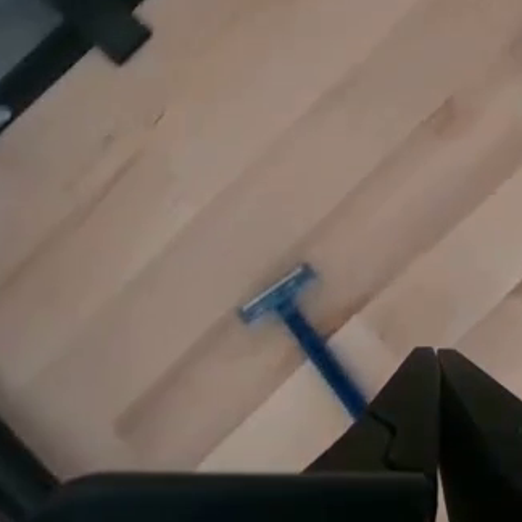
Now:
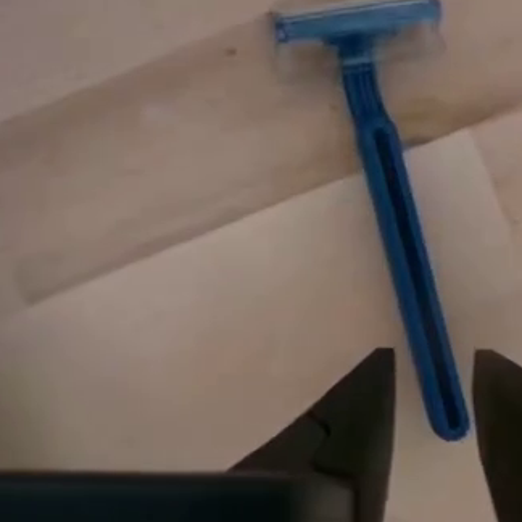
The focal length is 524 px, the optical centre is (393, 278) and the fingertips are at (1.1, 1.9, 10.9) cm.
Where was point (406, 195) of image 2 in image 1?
[333, 360]
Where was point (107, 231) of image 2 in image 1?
[195, 439]
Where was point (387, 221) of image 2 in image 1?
[328, 376]
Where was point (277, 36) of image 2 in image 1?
[244, 318]
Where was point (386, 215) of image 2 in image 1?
[327, 373]
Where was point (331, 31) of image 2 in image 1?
[268, 307]
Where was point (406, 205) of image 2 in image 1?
[336, 368]
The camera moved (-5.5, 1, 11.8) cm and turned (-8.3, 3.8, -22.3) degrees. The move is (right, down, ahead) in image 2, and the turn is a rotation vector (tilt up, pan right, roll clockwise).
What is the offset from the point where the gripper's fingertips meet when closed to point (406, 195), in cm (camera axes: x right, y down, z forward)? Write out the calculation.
Same point in image 1: (333, 360)
Lens distortion: small
Without the rotation = (333, 360) rotated by (8.3, -3.8, 22.3) degrees = (287, 250)
Shift in x = 287 - 406 = -119 px
Pixels from centre = 287 - 393 = -106 px
Depth = (focal length * move right - pixels from centre * move ahead) / shift = (524 * (-5.5) - (-106) * 11.8) / (-119) = (-2882 - (-1250.8)) / (-119) = -1631.2 / (-119) = 13.7 cm
Right of the camera = (x - centre x) * depth / focal length = (406 - 393) * 13.7 / 524 = 0.3 cm
Down from the camera = (y - centre y) * depth / focal length = (195 - 278) * 13.7 / 524 = -2.2 cm
From the fingertips = (right, down, depth) - fingertips = (0.3, -2.2, 13.7) - (1.1, 1.9, 10.9) = (-0.8, -4.1, 2.8) cm
Between the fingers? no
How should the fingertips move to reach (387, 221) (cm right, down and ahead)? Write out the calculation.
Same point in image 1: (328, 376)
Lens distortion: small
Without the rotation = (328, 376) rotated by (8.3, -3.8, 22.3) degrees = (276, 263)
Shift in x = 276 - 387 = -111 px
Pixels from centre = 276 - 393 = -117 px
Depth = (focal length * move right - pixels from centre * move ahead) / shift = (524 * (-5.5) - (-117) * 11.8) / (-111) = (-2882 - (-1380.6)) / (-111) = -1501.4 / (-111) = 13.5 cm
Right of the camera = (x - centre x) * depth / focal length = (387 - 393) * 13.5 / 524 = -0.2 cm
Down from the camera = (y - centre y) * depth / focal length = (221 - 278) * 13.5 / 524 = -1.5 cm
From the fingertips = (right, down, depth) - fingertips = (-0.2, -1.5, 13.5) - (1.1, 1.9, 10.9) = (-1.3, -3.4, 2.6) cm
Between the fingers? no
